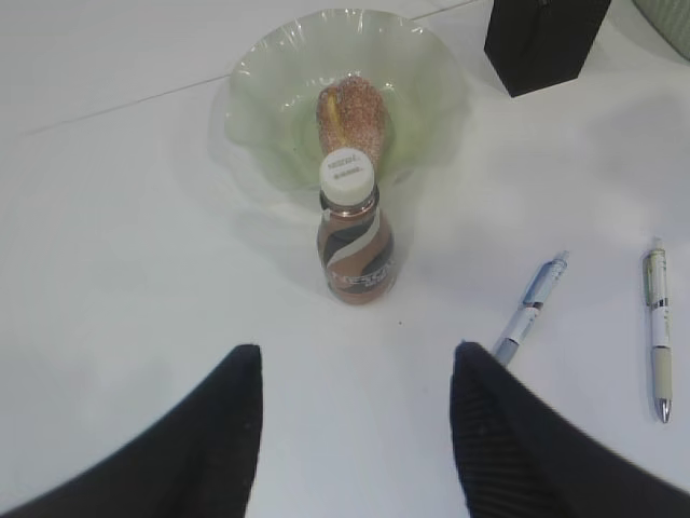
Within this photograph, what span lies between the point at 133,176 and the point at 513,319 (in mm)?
376

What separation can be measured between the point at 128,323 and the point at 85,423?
0.08 m

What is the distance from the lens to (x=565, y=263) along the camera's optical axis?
440 millimetres

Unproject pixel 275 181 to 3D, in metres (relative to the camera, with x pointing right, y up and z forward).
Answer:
(-0.060, 0.051, 0.448)

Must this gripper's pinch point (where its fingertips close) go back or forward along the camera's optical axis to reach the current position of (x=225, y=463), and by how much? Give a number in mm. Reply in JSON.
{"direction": "back", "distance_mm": 31}

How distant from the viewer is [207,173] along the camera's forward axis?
1.689 feet

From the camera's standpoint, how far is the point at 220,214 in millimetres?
492

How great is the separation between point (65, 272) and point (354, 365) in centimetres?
27.2

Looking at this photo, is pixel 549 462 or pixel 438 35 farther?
pixel 438 35

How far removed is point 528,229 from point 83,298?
392 millimetres

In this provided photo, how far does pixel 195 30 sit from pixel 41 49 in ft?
0.58

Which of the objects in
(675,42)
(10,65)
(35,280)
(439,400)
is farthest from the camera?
(10,65)

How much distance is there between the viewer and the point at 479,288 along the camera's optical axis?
17.39 inches

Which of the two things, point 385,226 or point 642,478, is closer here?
point 642,478

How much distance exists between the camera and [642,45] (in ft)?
1.79

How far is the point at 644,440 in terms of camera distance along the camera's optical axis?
38.1cm

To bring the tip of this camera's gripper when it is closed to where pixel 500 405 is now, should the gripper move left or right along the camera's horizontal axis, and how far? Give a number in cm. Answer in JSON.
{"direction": "right", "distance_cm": 2.4}

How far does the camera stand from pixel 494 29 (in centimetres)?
52.5

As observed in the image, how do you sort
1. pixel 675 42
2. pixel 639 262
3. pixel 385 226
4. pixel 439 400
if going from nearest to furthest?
pixel 385 226
pixel 439 400
pixel 639 262
pixel 675 42

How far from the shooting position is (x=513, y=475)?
81mm

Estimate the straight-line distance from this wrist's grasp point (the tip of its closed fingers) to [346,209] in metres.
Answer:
0.21

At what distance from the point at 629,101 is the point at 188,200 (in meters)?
0.43

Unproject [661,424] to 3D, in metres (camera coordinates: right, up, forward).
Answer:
(0.227, -0.132, 0.385)

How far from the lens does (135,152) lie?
532mm

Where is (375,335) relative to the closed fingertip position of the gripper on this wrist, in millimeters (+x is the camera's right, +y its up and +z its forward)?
(22, -44, 309)

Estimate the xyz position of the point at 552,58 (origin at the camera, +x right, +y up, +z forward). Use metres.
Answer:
(0.191, 0.169, 0.495)

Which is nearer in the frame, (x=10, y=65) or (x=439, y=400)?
(x=439, y=400)
